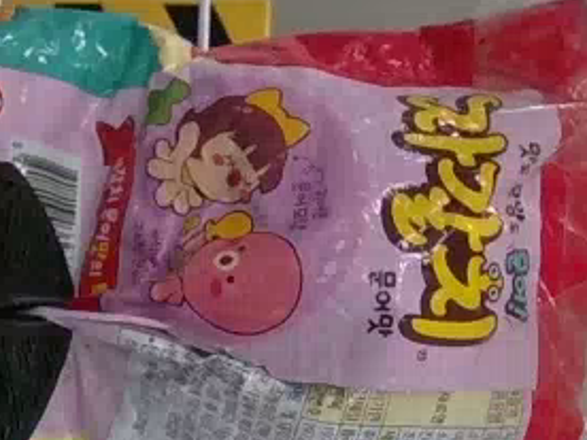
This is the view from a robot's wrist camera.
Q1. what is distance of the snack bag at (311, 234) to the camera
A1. 18.3 centimetres

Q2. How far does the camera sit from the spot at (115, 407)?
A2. 20.0 centimetres

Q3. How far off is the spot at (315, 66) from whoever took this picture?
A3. 21.4 centimetres

